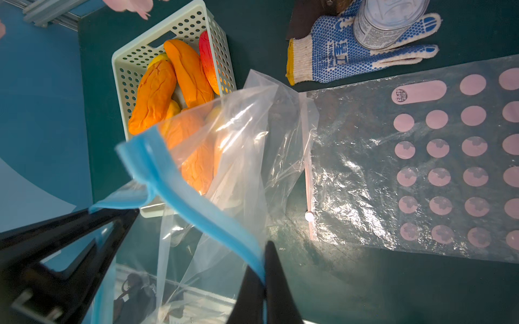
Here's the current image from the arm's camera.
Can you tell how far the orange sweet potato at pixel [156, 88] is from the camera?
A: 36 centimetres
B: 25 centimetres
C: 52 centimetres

A: 36 centimetres

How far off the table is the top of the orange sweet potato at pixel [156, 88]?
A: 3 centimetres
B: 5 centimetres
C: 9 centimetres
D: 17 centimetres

C: 9 centimetres

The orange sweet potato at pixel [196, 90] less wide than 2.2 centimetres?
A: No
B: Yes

A: No

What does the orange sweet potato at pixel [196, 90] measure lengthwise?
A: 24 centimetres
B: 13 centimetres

B: 13 centimetres

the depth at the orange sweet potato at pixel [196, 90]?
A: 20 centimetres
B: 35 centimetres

B: 35 centimetres

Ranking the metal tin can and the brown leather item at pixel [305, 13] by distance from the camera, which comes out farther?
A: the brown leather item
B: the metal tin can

A: the brown leather item

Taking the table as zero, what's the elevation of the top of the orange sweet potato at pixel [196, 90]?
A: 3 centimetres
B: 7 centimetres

B: 7 centimetres

